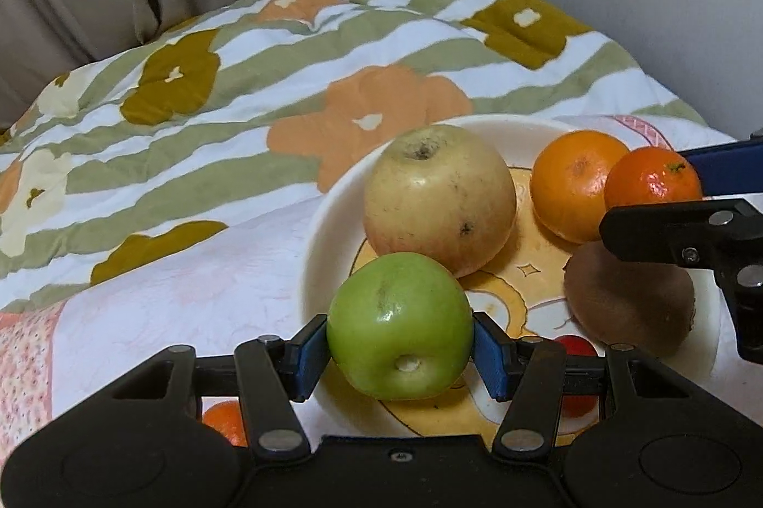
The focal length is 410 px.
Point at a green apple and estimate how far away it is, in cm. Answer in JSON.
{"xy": [400, 327], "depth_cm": 12.1}
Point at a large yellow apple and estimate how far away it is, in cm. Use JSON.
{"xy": [439, 201], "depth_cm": 16.2}
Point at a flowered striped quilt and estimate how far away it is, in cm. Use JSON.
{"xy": [244, 80], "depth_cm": 63.4}
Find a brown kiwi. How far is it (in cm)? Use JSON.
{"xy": [628, 299], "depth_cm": 14.9}
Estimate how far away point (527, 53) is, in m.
0.620
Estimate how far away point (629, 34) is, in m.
0.757
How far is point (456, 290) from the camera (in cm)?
13.4
